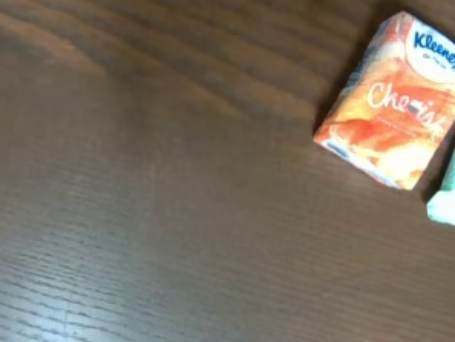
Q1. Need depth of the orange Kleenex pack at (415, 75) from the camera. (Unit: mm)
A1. About 239 millimetres.

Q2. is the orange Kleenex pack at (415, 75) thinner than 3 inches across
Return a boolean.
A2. true

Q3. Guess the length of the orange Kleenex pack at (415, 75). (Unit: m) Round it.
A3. 0.07 metres.

